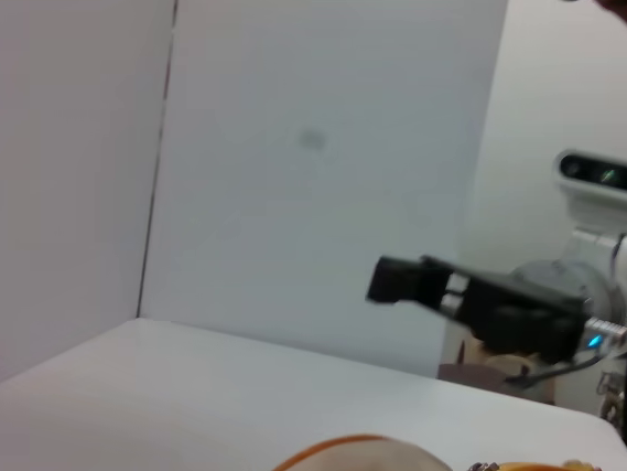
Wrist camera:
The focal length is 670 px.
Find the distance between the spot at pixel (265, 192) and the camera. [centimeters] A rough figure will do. Depth: 88 centimeters.
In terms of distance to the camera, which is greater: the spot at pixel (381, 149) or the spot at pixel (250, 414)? I think the spot at pixel (381, 149).
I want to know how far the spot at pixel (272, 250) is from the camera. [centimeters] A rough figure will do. 88 centimeters.
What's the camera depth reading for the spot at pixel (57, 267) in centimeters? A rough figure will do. Its depth is about 71 centimeters.
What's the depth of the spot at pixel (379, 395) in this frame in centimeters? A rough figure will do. That's 75 centimeters.
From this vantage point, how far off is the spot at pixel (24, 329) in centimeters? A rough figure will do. About 66 centimeters from the camera.
